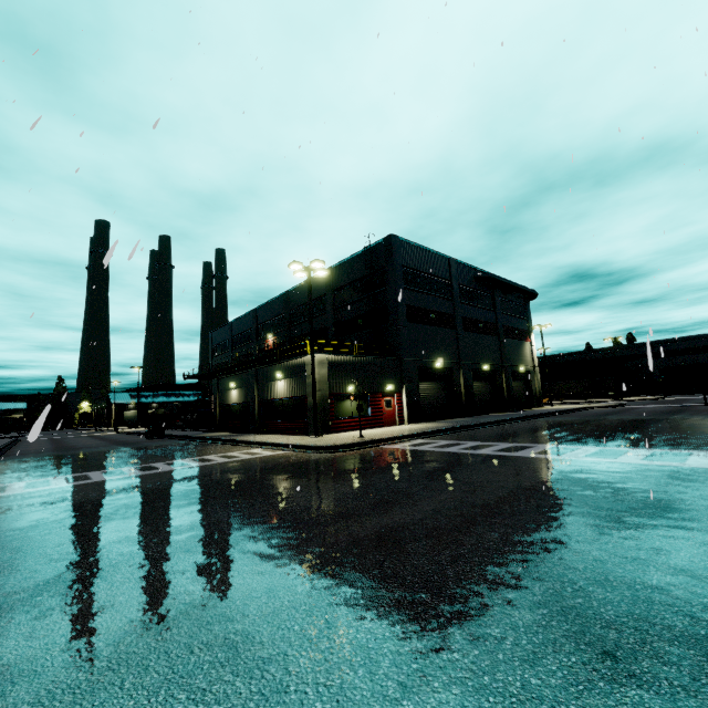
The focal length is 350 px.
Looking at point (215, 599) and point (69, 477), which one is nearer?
point (215, 599)

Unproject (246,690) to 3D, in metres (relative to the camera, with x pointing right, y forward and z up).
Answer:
(-0.75, 2.46, -2.34)

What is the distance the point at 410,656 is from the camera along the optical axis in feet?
8.81

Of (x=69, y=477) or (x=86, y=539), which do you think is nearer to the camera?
(x=86, y=539)

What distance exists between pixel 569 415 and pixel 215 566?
1234 inches

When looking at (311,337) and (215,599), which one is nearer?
(215,599)

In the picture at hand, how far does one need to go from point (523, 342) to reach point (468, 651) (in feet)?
144

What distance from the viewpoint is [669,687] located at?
7.43ft

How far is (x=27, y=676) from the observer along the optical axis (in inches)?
107

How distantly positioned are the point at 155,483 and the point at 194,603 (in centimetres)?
799

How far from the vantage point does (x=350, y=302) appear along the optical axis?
31.9 meters

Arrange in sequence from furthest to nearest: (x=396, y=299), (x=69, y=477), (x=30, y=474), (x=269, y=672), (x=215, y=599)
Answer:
(x=396, y=299) > (x=30, y=474) > (x=69, y=477) > (x=215, y=599) > (x=269, y=672)

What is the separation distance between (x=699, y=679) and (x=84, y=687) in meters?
4.24

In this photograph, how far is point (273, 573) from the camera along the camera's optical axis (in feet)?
13.8

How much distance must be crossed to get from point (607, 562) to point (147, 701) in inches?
178

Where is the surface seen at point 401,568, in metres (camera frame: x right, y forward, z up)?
(0.55, 4.13, -2.50)

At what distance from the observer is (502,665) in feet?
8.33

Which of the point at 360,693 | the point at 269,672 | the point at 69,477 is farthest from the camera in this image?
the point at 69,477

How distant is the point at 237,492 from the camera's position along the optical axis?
8.53m

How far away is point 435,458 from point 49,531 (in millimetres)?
9789

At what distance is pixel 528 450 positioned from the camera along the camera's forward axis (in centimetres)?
1212

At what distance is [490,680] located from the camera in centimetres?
241

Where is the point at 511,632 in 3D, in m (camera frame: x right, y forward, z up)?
(1.29, 2.89, -2.27)
